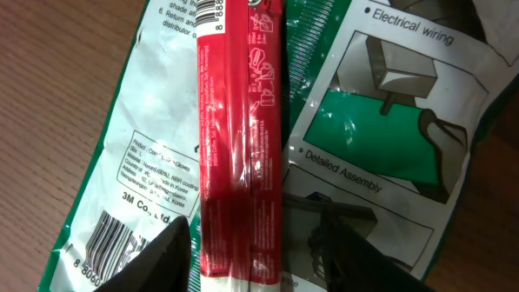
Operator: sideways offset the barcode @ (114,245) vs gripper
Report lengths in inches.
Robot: 2 inches left
